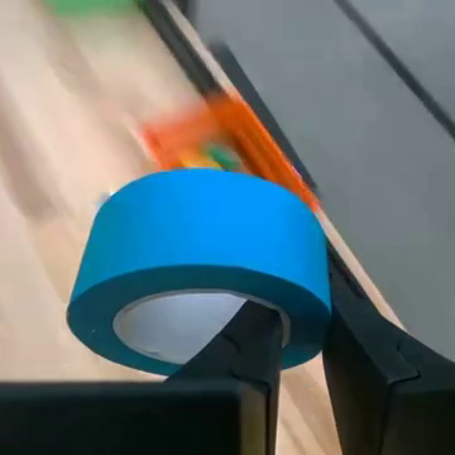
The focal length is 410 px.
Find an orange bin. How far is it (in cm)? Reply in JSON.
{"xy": [220, 120], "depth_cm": 42.8}
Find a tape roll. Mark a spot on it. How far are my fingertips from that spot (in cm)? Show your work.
Where the fingertips would meet: at (302, 299), depth ≈ 10.9 cm
Tape roll: at (206, 240), depth ≈ 7.6 cm
Ahead = object depth - fingertip depth = 7.6 - 10.9 = -3.3 cm
Right of the fingertips ≈ -2.1 cm
Down from the fingertips ≈ -1.6 cm
Straight-line distance = √(ahead² + right² + down²) = √((-3.3)² + (-2.1)² + (-1.6)²) = 4.2 cm
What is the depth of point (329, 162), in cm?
159.1
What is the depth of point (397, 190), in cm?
161.2
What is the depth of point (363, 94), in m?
1.80
